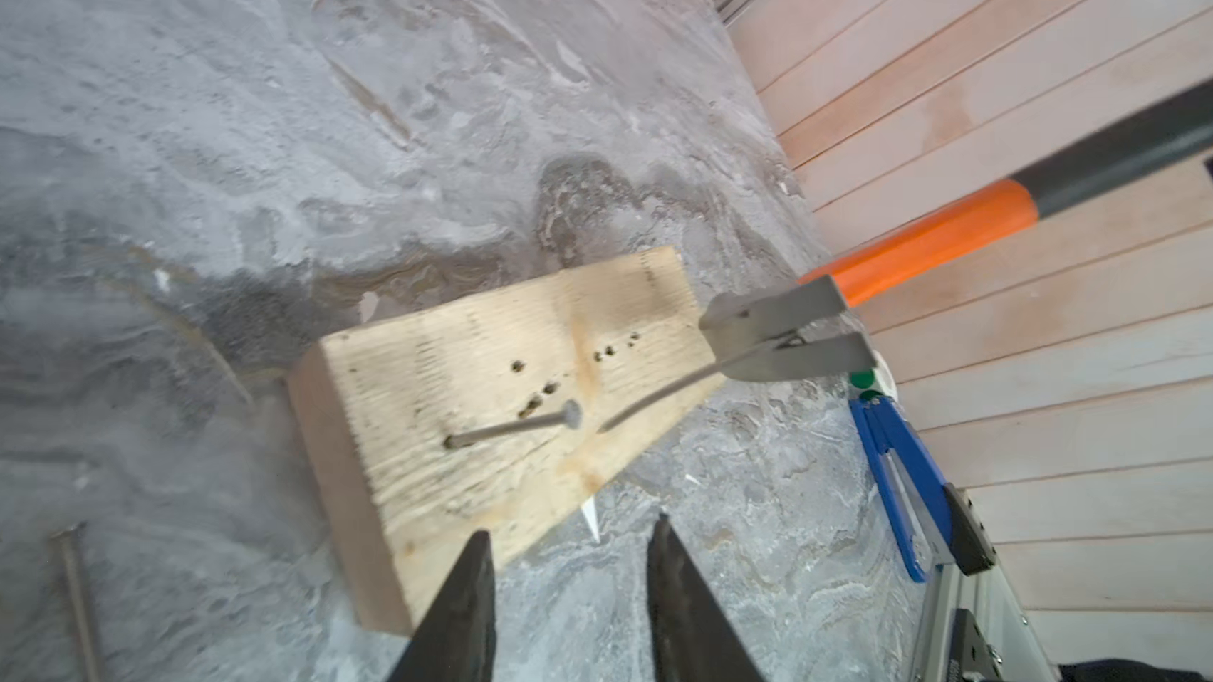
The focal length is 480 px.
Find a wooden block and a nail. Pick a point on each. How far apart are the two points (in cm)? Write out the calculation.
Wooden block: at (410, 379), depth ≈ 14.4 cm
Nail: at (572, 415), depth ≈ 14.0 cm
Gap in the image plane ≈ 4.9 cm
Depth gap = 14.4 - 14.0 = 0.4 cm
Total distance = √(gap in the image plane² + depth gap²) = √(4.9² + 0.4²) = 4.9 cm
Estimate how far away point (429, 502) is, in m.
0.134
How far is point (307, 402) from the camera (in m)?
0.146
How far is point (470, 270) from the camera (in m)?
0.223
